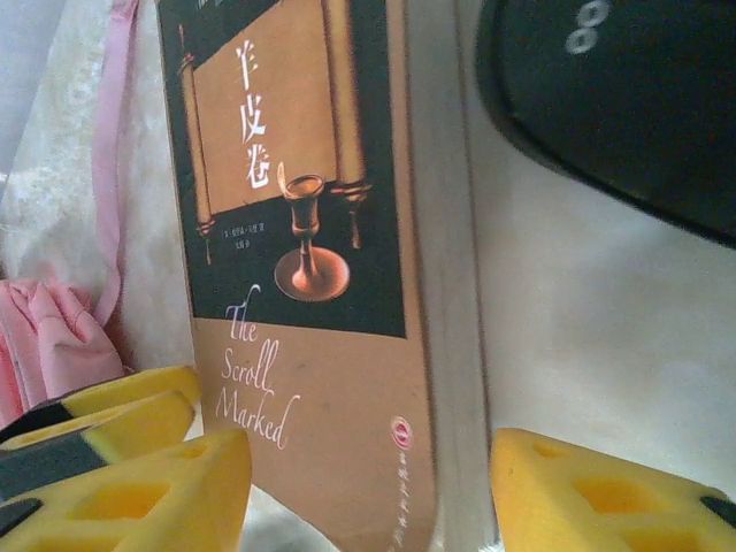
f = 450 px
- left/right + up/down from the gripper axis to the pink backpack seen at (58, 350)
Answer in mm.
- The gripper should go 193 mm left and 88 mm down.
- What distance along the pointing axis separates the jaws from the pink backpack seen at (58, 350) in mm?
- About 164 mm, forward only.
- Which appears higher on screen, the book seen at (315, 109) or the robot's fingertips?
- In the photo, the book seen at (315, 109) appears higher than the robot's fingertips.
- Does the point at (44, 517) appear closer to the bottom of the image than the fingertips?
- Yes.
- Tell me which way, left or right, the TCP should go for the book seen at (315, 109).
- From what I can see, left.
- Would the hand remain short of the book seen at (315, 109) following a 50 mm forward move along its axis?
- Yes.
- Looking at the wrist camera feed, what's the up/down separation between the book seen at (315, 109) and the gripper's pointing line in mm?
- It's 60 mm up.
